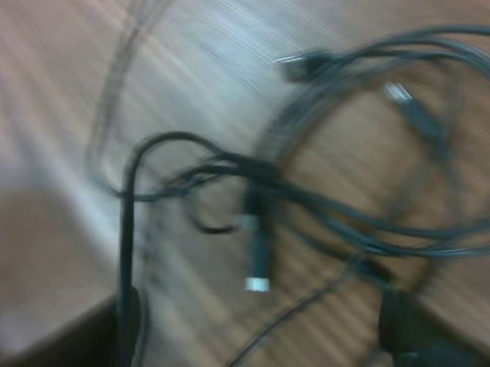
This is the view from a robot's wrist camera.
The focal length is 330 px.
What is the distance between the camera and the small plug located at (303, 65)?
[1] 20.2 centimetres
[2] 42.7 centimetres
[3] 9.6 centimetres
[1]
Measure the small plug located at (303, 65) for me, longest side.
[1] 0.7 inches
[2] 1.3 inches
[2]
